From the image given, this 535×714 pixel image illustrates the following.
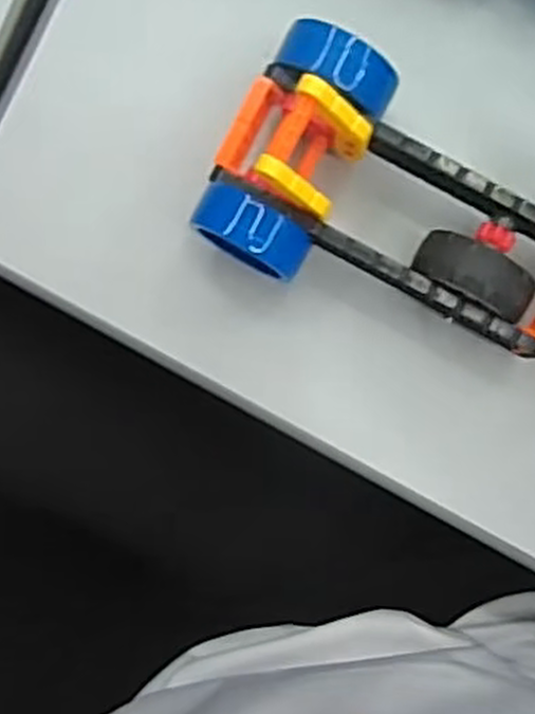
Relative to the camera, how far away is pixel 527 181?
368 mm

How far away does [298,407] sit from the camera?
14.92 inches

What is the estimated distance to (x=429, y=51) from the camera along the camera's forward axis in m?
0.37

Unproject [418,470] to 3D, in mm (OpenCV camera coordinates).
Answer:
(68, 53, 372)

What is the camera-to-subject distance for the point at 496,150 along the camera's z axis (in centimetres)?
37.0

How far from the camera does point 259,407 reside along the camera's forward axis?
0.38 m

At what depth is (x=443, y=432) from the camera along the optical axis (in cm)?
37.1

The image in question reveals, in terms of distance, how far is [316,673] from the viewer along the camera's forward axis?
0.38 meters

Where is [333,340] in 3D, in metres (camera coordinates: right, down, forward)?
(0.030, -0.006, 0.378)

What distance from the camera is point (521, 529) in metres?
0.37

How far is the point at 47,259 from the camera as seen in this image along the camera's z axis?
0.39 metres
